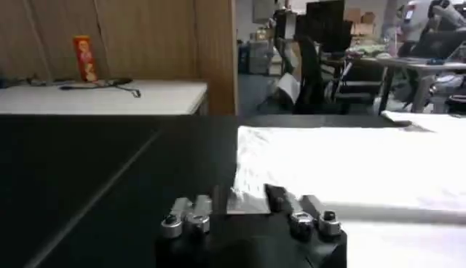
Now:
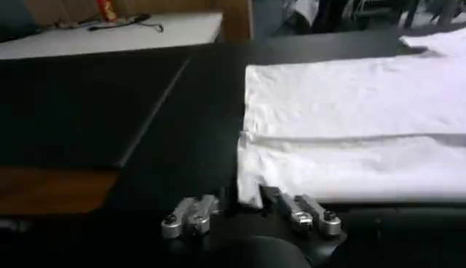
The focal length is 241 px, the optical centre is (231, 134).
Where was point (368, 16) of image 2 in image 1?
[347, 99]
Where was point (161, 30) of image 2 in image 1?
[138, 96]
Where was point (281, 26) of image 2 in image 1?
[265, 100]
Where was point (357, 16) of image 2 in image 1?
[337, 97]
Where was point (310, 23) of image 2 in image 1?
[293, 100]
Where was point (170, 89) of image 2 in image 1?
[122, 171]
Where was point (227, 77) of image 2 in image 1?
[201, 159]
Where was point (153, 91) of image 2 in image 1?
[98, 172]
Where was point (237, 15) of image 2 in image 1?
[222, 87]
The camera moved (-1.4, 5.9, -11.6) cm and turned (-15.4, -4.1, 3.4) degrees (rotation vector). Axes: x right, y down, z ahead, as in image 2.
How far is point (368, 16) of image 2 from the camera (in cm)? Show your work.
Same point in image 1: (347, 99)
Lens distortion: small
Corrected for the turn = (347, 99) rotated by (15.4, 4.1, -3.4) degrees = (376, 17)
Disparity in x = 376 − 368 = 8 px, too small to triangulate
Depth ≈ 139.1 cm
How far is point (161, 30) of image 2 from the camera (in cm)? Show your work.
Same point in image 1: (138, 96)
Lens distortion: small
Corrected for the turn = (138, 96) rotated by (15.4, 4.1, -3.4) degrees = (147, 33)
Disparity in x = 147 − 161 = -14 px
Pixels from centre = 147 − 231 = -84 px
Depth = (focal length × move right − pixels from centre × move ahead) / disparity = (241 × (-1.4) − (-84) × (-11.6)) / (-14) = (-337.4 − 974.4) / (-14) = -1311.8 / (-14) = 93.7 cm
